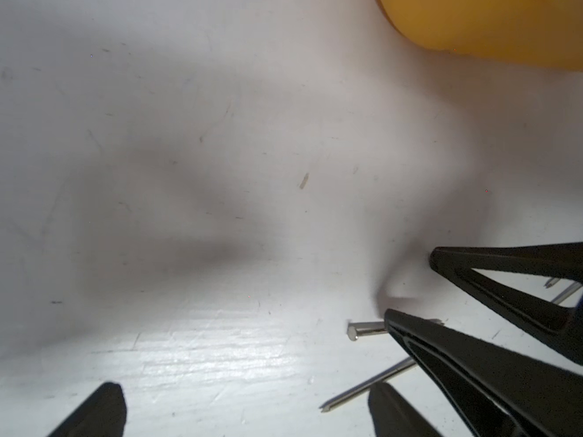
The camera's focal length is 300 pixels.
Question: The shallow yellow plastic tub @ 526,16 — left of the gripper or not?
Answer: No

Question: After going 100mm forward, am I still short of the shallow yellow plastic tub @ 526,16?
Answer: No

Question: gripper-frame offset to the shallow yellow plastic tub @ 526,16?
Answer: 100mm to the right, then 103mm up, then 65mm forward

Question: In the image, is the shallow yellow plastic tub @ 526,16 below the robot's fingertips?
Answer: No

